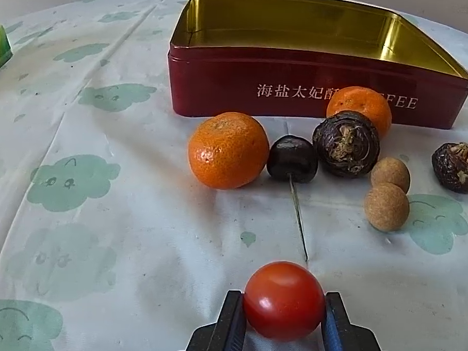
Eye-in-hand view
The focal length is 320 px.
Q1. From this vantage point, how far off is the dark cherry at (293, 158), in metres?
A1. 0.164 m

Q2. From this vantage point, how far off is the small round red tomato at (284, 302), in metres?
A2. 0.102 m

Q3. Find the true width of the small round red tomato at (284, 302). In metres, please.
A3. 0.028 m

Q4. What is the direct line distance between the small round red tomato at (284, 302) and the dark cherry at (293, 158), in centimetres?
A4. 8.6 cm

